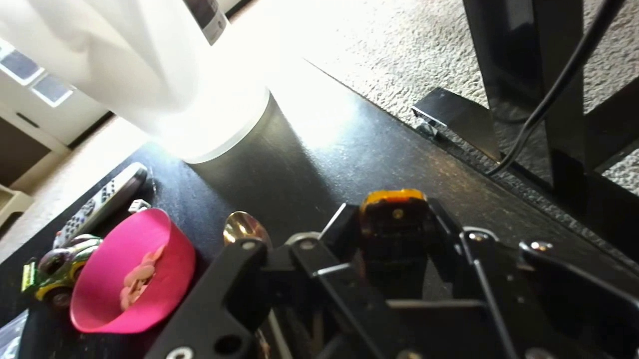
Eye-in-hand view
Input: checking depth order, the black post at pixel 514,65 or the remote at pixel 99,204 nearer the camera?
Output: It looks like the black post is nearer.
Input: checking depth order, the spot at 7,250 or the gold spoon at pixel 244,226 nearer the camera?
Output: It looks like the gold spoon at pixel 244,226 is nearer.
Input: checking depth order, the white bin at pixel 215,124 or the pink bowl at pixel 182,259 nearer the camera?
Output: It looks like the pink bowl is nearer.
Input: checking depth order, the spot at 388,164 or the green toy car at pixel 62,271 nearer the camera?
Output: It looks like the spot at 388,164 is nearer.
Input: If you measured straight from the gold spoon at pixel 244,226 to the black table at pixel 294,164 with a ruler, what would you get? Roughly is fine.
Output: Straight line: 0.09 meters.
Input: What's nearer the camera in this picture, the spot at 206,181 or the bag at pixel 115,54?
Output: That's the bag at pixel 115,54.
